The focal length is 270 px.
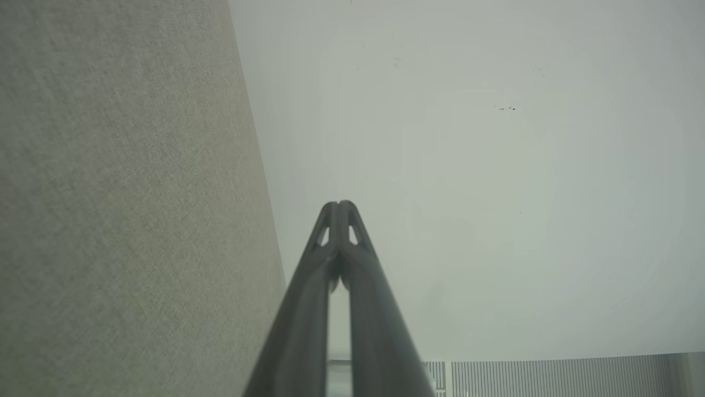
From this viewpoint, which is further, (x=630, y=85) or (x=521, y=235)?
(x=521, y=235)

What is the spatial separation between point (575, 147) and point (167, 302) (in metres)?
0.818

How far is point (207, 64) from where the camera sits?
255 mm

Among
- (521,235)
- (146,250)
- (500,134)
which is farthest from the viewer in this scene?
(521,235)

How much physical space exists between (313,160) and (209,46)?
0.412m

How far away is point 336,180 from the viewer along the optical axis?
2.273 feet

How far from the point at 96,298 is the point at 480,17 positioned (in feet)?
2.144

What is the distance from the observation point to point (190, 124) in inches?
8.91

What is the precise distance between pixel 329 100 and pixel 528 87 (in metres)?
0.430

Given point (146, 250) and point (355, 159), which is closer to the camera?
point (146, 250)

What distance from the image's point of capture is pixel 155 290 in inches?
7.36

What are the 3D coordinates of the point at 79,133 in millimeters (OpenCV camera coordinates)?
(-142, -30, 135)

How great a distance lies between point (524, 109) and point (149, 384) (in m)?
0.743

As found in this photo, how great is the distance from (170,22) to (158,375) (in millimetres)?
266

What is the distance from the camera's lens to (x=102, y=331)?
148 millimetres

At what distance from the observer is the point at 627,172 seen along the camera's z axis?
634mm

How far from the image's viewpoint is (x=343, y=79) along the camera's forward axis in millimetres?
560

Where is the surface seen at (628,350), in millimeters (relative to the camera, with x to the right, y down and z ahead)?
(1063, 615, 953)

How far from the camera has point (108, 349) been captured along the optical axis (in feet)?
0.499

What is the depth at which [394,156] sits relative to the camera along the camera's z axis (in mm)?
658

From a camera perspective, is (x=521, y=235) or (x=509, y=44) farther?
(x=521, y=235)

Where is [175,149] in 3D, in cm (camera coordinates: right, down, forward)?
(-13.6, -3.1, 20.8)

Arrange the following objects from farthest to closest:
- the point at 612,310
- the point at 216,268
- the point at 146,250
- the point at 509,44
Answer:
the point at 612,310 > the point at 509,44 > the point at 216,268 > the point at 146,250
